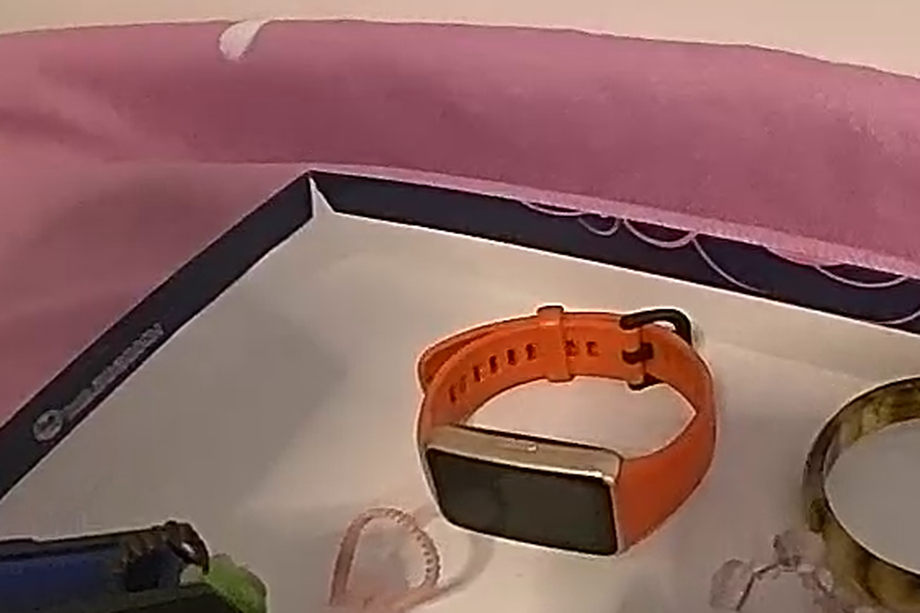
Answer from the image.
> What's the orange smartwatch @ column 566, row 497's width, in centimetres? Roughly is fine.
I'd say 6 centimetres.
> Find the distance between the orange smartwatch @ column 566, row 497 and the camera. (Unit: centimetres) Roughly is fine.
It's roughly 20 centimetres from the lens.
